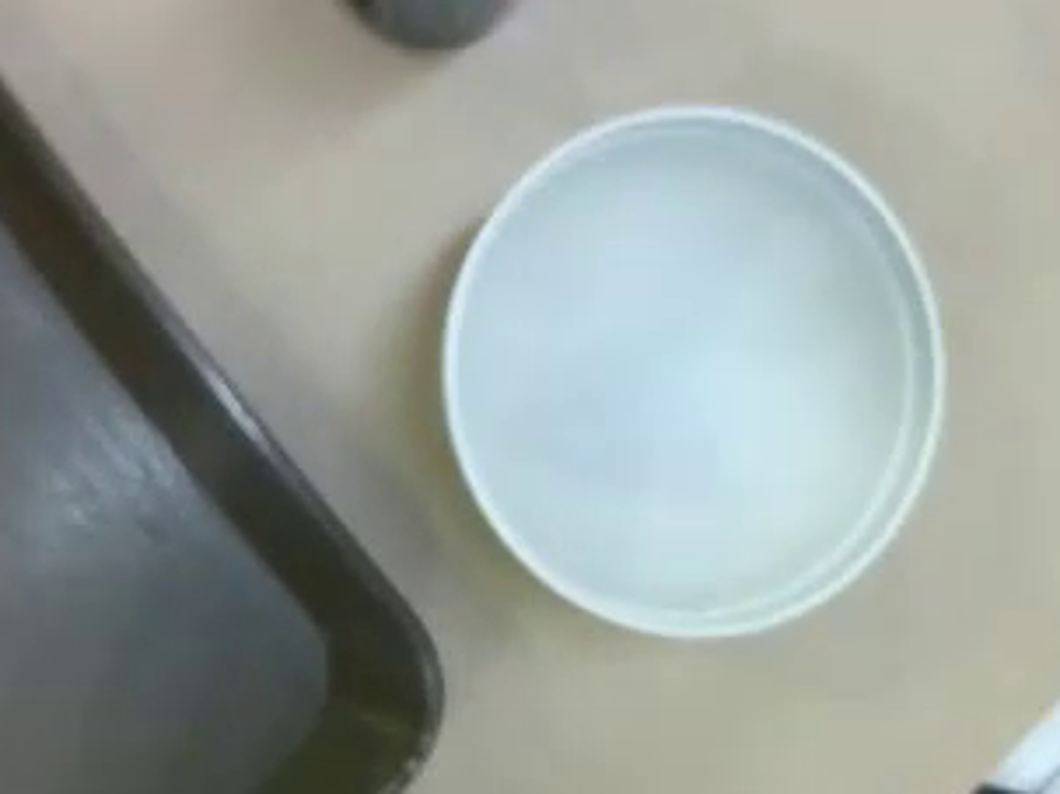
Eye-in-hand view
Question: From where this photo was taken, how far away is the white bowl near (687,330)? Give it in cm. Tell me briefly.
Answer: The estimated depth of the white bowl near (687,330) from the camera is 31.0 cm.

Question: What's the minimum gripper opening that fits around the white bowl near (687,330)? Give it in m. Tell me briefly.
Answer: For the white bowl near (687,330), the width is 0.120 m.

